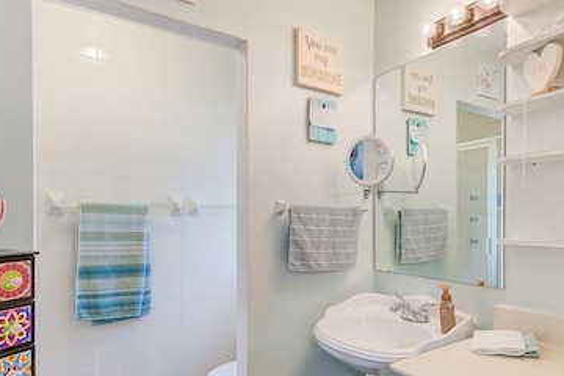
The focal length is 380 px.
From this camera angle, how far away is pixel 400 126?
189cm

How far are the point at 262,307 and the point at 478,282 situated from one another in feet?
3.11

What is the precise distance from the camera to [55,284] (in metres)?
2.25

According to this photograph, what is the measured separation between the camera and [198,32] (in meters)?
1.71

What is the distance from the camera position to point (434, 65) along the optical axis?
1.74m

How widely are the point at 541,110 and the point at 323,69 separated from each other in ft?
3.29

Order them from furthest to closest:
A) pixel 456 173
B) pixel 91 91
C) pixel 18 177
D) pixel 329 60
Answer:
1. pixel 91 91
2. pixel 329 60
3. pixel 456 173
4. pixel 18 177

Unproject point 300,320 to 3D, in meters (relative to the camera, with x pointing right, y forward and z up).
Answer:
(0.10, 1.74, -0.63)

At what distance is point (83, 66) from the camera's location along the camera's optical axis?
2436mm

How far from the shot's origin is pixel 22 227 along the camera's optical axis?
1339 mm

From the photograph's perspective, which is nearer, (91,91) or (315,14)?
(315,14)

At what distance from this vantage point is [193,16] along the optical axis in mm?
1667

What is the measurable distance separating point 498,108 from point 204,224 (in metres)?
1.91

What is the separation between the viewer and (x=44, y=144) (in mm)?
2309

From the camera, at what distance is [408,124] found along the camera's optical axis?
1.86 metres

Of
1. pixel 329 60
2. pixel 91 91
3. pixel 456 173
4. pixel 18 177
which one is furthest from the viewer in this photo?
pixel 91 91

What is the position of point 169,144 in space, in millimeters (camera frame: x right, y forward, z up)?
(-644, 2572, 242)

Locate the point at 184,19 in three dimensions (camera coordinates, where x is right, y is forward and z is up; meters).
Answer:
(-0.34, 1.65, 0.63)

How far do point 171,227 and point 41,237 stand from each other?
63 centimetres

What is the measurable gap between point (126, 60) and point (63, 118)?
19.1 inches

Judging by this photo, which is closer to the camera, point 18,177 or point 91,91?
point 18,177

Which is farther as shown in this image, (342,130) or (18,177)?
(342,130)

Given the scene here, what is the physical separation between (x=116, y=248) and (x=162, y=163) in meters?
0.57
